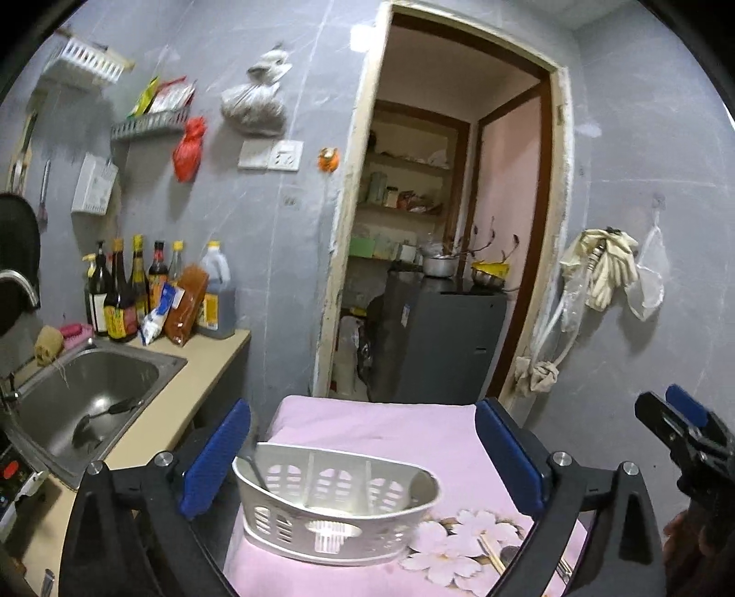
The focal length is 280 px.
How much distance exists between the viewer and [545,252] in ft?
2.698

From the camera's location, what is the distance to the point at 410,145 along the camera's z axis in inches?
72.47

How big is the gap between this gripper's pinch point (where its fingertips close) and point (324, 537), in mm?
178

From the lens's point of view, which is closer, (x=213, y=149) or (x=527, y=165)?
(x=213, y=149)

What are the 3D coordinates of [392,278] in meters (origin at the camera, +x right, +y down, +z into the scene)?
(0.158, -0.231, 1.562)

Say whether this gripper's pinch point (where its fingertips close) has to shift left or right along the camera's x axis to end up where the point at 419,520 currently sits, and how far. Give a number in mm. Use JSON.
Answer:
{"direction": "right", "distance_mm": 54}

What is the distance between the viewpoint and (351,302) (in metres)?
2.061

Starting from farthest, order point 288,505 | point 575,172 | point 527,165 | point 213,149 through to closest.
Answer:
point 527,165 → point 575,172 → point 213,149 → point 288,505

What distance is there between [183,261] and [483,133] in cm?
199.7

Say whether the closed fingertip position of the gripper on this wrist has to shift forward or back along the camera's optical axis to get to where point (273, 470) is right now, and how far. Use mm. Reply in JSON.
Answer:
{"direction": "forward", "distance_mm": 115}

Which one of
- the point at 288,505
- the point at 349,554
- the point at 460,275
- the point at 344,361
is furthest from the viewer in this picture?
the point at 344,361

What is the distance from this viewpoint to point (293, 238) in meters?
0.722

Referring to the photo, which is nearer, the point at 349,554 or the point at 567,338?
the point at 349,554

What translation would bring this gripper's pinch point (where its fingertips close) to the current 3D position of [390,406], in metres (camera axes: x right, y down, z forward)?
(0.054, 0.136, 0.408)

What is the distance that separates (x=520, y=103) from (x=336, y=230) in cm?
142.0

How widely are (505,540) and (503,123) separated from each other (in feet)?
6.413

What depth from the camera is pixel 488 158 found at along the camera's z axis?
4.994 feet

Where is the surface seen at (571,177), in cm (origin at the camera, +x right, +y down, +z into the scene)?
(73.2, -50.0, 69.9)

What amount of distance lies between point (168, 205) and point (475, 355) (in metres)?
1.415

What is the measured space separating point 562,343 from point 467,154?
1.602m

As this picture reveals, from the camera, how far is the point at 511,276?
127.5 cm

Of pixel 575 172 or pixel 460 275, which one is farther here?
pixel 460 275

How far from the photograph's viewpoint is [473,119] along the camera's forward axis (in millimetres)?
1648

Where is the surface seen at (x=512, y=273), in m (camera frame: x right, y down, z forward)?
(0.748, -0.237, 1.270)

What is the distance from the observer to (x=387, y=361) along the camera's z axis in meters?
1.495

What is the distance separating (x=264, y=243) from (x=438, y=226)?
1647mm

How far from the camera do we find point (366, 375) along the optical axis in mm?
1908
